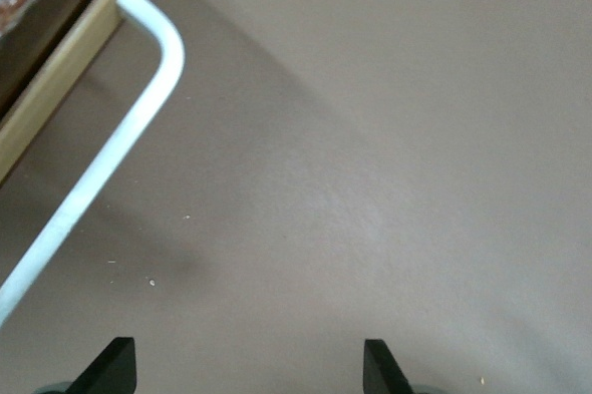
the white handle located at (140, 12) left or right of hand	left
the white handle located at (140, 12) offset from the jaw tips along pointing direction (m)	0.039
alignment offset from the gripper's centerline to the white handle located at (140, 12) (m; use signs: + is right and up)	(-0.055, 0.158)
